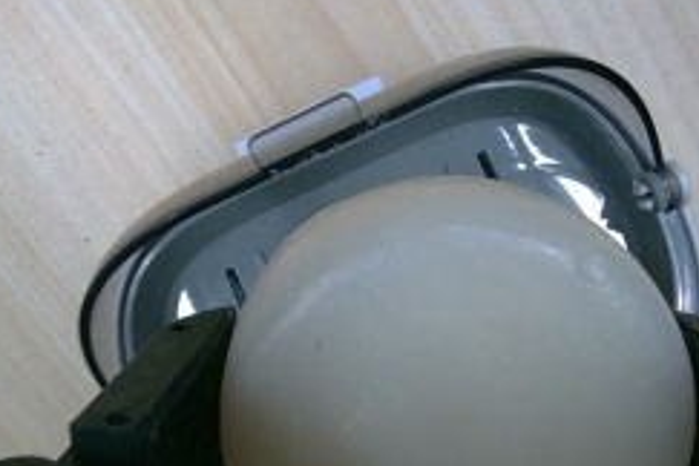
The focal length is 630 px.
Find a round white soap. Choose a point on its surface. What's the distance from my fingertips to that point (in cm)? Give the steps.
Where the fingertips would meet: pixel (439, 346), depth ≈ 11.2 cm
Round white soap: pixel (461, 412), depth ≈ 7.6 cm
Ahead = object depth - fingertip depth = 7.6 - 11.2 = -3.6 cm
Right of the fingertips ≈ 0.0 cm
Down from the fingertips ≈ 0.6 cm
Total distance = √(ahead² + right² + down²) = √((-3.6)² + 0.0² + 0.6²) = 3.6 cm
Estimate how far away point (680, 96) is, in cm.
17.2
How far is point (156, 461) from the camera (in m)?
0.07
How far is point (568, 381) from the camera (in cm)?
7.6
